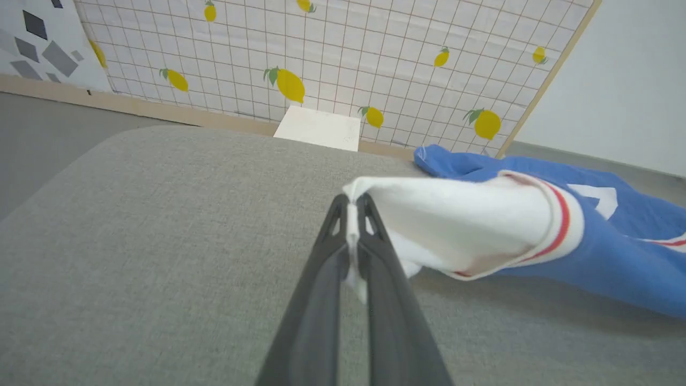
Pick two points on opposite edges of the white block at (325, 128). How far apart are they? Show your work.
True size ≈ 20.2 cm
Opposite edges: (281, 121), (360, 135)
Size in the image = sqrt((360 - 281)^2 + (135 - 121)^2) = 80 px
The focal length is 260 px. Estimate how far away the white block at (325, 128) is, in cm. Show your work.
Distance from the camera = focal length * true size / size in the image = 260 * 20.2 / 80 = 65.7 cm
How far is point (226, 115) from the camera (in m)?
0.762
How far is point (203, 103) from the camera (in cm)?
74.7
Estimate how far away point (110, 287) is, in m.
0.164
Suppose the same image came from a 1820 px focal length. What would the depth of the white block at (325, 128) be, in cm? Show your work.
Distance from the camera = focal length * true size / size in the image = 1820 * 20.2 / 80 = 459.6 cm
